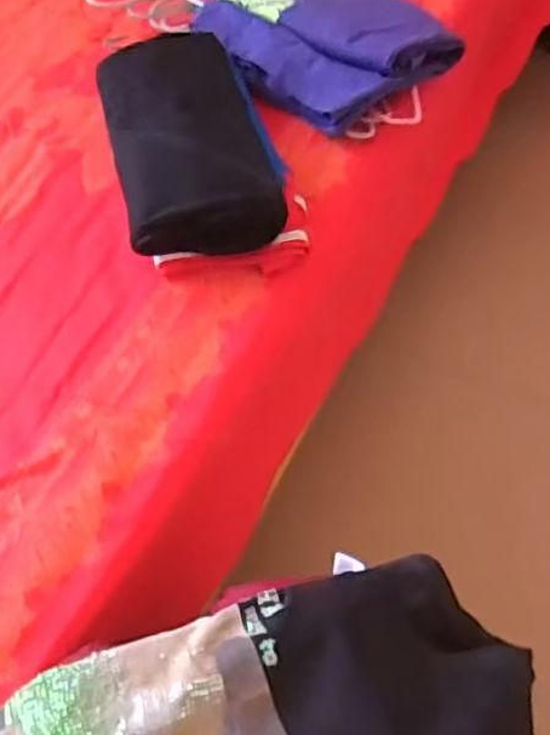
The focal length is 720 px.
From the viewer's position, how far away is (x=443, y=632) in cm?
46.0

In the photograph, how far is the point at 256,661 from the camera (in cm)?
39.7

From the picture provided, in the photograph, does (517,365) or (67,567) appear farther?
(517,365)

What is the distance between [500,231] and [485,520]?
0.492 meters

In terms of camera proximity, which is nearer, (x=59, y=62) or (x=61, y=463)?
(x=61, y=463)

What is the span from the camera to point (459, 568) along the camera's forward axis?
1.213m

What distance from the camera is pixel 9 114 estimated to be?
75.4cm

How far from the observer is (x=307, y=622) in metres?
0.416

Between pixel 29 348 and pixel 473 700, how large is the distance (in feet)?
1.323

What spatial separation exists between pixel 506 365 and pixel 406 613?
779 millimetres

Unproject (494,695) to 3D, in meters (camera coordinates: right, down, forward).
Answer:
(0.134, 0.200, 0.443)

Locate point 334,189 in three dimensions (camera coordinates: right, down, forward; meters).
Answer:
(0.057, -0.168, 0.675)

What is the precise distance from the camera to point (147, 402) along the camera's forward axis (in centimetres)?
53.4

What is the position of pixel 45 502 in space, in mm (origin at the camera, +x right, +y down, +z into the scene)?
(-154, 91, 485)

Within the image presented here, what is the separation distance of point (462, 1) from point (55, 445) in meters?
0.763

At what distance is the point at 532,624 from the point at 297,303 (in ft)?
2.631

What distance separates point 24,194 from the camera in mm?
684

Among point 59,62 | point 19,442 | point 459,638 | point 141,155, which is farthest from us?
point 59,62

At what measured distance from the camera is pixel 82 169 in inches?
27.70

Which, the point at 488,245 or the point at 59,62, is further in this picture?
the point at 488,245

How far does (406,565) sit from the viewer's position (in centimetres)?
47.7

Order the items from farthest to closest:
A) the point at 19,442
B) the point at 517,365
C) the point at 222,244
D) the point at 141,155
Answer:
the point at 517,365 → the point at 141,155 → the point at 222,244 → the point at 19,442

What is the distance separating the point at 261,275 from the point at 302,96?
0.735ft
